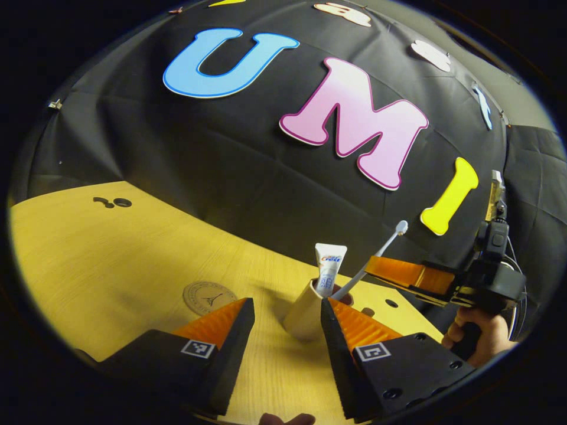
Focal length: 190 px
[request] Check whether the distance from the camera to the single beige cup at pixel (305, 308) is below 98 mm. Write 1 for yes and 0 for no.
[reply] 0
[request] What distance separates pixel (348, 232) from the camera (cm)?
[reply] about 49.7 cm
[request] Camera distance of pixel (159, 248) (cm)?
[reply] about 29.8 cm
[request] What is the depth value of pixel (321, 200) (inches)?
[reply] about 18.1 in
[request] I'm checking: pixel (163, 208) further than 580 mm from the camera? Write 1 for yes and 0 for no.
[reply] 0
